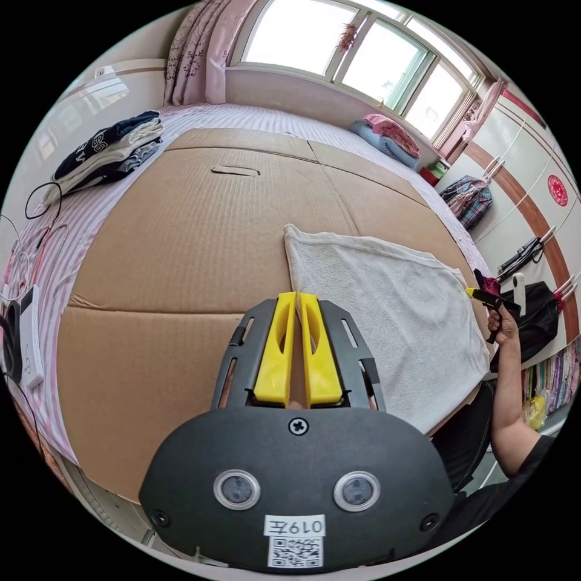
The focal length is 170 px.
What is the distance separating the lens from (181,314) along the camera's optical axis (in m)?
0.225

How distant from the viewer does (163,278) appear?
0.239 metres

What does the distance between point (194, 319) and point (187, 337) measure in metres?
0.029

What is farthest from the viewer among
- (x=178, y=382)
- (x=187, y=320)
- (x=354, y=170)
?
(x=354, y=170)

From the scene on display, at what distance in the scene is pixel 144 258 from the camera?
0.787ft

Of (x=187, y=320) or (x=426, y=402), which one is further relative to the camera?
(x=426, y=402)

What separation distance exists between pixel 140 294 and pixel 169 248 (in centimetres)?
10.2

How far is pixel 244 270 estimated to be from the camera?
28.9 centimetres

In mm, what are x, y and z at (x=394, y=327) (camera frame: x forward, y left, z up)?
(316, -210, -67)

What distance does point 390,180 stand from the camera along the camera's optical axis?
85.4 centimetres

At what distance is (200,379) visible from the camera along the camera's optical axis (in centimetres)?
19.6

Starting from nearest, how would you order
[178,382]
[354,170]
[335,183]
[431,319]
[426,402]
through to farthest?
[178,382] < [426,402] < [431,319] < [335,183] < [354,170]

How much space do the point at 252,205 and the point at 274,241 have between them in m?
0.127

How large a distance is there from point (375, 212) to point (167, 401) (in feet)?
2.439

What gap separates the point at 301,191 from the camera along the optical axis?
1.501 ft

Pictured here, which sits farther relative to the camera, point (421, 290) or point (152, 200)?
point (421, 290)

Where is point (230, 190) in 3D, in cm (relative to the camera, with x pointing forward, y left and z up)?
(38.1, 16.6, 27.6)

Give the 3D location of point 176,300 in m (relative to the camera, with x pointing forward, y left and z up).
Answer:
(0.231, 0.186, -0.008)

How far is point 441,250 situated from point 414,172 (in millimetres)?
2088

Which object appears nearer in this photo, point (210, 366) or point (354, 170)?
point (210, 366)

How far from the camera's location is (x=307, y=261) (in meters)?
0.319

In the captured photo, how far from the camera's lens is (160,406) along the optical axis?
160mm

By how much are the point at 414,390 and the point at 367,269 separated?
0.287m
